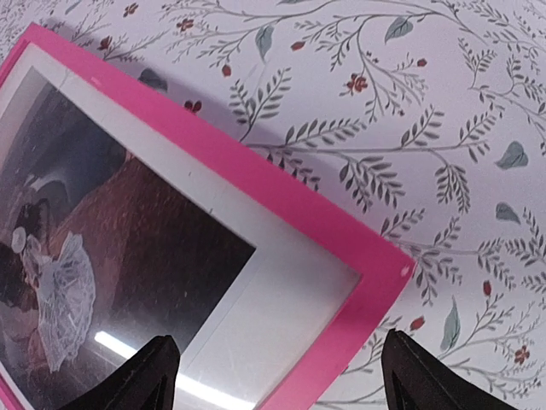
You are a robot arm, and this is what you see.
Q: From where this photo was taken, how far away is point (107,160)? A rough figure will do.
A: 17 centimetres
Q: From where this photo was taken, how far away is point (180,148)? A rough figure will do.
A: 17 centimetres
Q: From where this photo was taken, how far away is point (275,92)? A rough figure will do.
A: 17 centimetres
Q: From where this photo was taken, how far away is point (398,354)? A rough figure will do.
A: 8 centimetres
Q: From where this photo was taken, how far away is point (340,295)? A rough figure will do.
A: 15 centimetres
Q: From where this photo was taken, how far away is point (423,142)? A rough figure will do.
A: 16 centimetres
